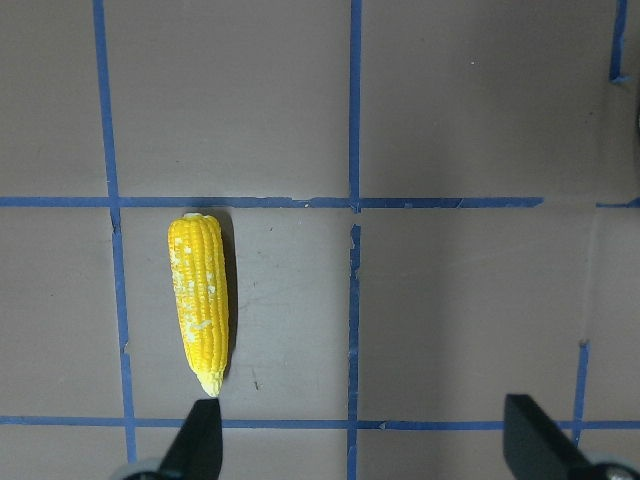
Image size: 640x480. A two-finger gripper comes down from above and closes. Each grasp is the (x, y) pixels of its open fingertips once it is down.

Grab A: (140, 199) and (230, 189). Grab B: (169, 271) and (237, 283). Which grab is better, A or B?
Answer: B

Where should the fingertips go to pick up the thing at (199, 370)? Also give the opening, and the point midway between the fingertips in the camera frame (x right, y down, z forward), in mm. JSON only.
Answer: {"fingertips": [[173, 307], [239, 304]], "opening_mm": 68, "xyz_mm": [-119, 66, 476]}

